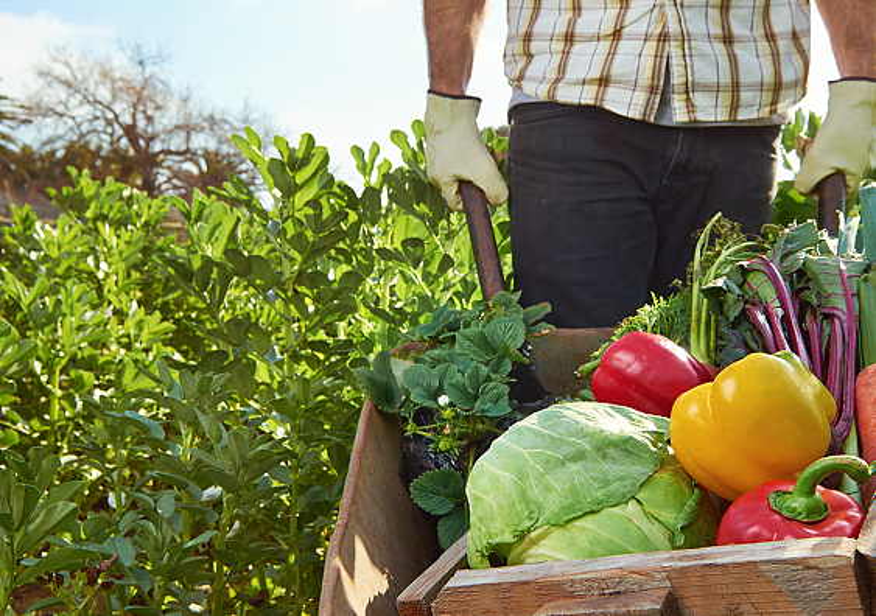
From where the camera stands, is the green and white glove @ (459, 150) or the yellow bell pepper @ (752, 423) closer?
the yellow bell pepper
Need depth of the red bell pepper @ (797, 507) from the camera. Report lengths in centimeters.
60.4cm
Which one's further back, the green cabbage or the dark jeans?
the dark jeans
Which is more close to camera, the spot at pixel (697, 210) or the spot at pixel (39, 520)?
the spot at pixel (39, 520)
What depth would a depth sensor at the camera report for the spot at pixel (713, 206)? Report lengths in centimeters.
130.4cm
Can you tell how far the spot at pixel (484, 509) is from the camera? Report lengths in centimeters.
68.3cm
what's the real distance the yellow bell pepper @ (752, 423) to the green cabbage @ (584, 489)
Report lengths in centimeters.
12.1cm
